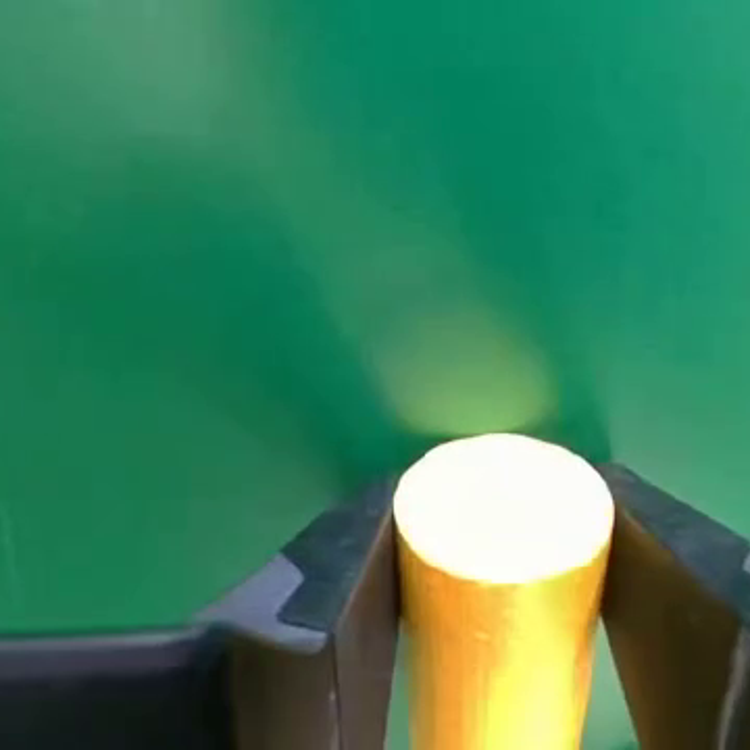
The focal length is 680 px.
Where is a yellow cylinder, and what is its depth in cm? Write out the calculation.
Pixel: (501, 501)
Opposite edges: (403, 591), (598, 591)
Size in the image = 598 − 403 = 195 px
Actual size ≈ 2.6 cm
Depth = focal length × actual size ÷ size in the image = 680 × 2.6 ÷ 195 = 9.1 cm
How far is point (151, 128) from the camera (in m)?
0.080
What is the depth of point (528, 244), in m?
0.093
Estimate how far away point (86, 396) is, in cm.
9.5
